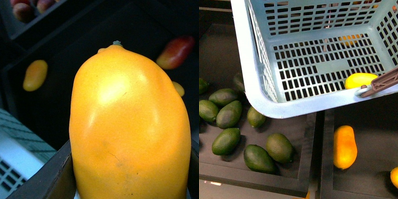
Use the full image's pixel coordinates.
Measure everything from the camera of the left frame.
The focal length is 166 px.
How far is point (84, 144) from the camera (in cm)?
6.6
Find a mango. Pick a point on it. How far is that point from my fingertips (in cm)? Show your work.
Where the fingertips would meet: pixel (130, 138), depth ≈ 10.0 cm
Mango: pixel (129, 124), depth ≈ 6.5 cm
Forward = object depth - fingertip depth = 6.5 - 10.0 = -3.5 cm
Right of the fingertips ≈ -0.3 cm
Down from the fingertips ≈ -1.3 cm
Straight-line distance = sqrt(forward^2 + right^2 + down^2) = sqrt((-3.5)^2 + (-0.3)^2 + (-1.3)^2) = 3.7 cm
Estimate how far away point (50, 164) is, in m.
0.070
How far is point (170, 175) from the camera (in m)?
0.065
